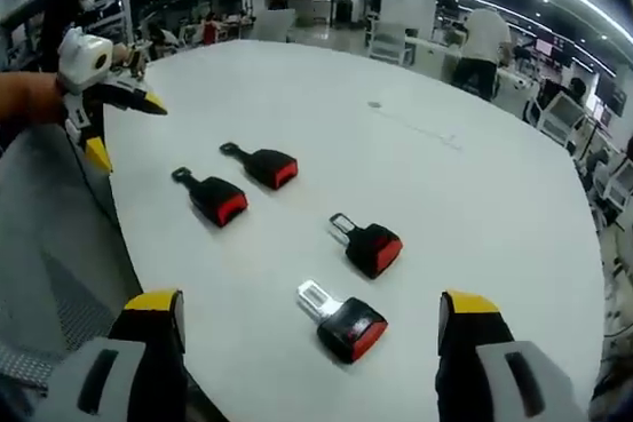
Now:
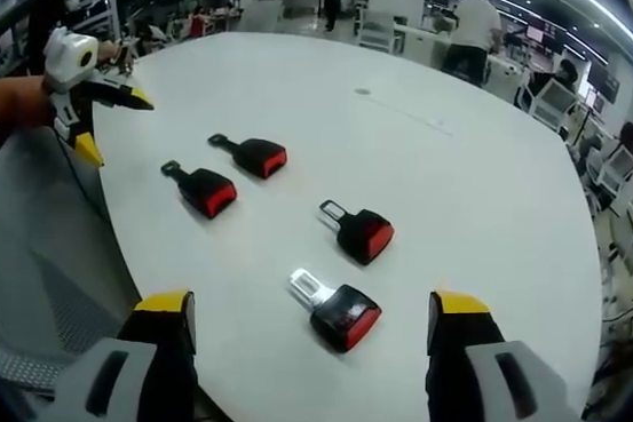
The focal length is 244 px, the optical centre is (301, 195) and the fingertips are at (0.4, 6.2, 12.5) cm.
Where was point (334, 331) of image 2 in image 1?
[340, 343]
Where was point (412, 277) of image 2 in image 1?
[420, 289]
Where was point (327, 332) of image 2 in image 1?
[334, 343]
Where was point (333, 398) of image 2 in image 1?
[338, 408]
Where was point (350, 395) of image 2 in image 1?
[355, 405]
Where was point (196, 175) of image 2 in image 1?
[207, 183]
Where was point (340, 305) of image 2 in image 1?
[347, 318]
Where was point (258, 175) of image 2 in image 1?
[269, 186]
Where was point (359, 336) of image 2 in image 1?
[365, 348]
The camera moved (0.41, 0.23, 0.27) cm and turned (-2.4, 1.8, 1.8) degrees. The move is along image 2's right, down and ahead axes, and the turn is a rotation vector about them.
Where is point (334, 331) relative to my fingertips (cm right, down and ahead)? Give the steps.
Match in image 1: (340, 343)
Lens distortion: too large to triangulate
Estimated depth ≈ 17.9 cm
Right of the camera ≈ 2.7 cm
Down from the camera ≈ 11.3 cm
From the fingertips = (right, down, depth) − fingertips = (2.7, 11.3, 17.9) − (0.4, 6.2, 12.5) = (2.3, 5.1, 5.4) cm
Between the fingers? no
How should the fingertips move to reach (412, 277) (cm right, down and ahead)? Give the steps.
Match in image 1: (420, 289)
Lens distortion: too large to triangulate
Estimated depth ≈ 24.2 cm
Right of the camera ≈ 12.4 cm
Down from the camera ≈ 9.2 cm
From the fingertips = (right, down, depth) − fingertips = (12.4, 9.2, 24.2) − (0.4, 6.2, 12.5) = (12.0, 3.0, 11.7) cm
Between the fingers? no
